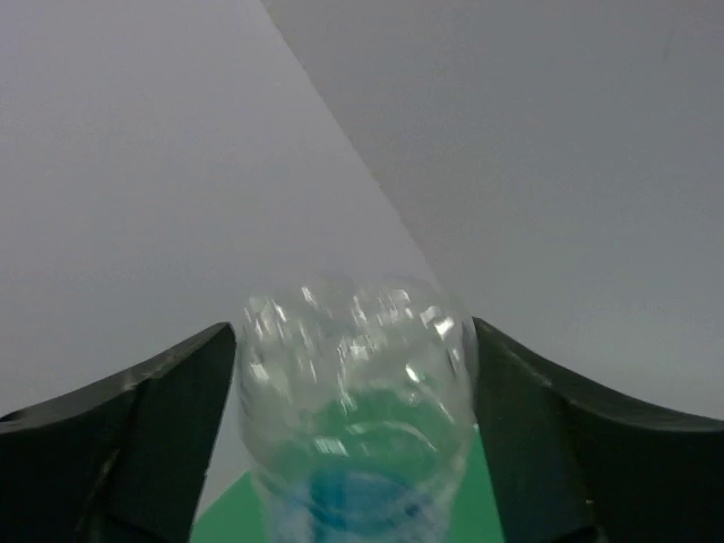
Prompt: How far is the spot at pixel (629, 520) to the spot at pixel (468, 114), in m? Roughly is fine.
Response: ~0.42 m

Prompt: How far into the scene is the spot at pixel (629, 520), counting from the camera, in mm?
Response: ~62 mm

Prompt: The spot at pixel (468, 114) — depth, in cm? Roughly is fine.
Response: ~43 cm

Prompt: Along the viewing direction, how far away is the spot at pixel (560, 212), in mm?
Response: ~425 mm

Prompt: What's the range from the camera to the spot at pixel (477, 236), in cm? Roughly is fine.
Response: ~53 cm

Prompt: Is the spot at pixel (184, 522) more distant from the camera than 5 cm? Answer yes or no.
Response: Yes

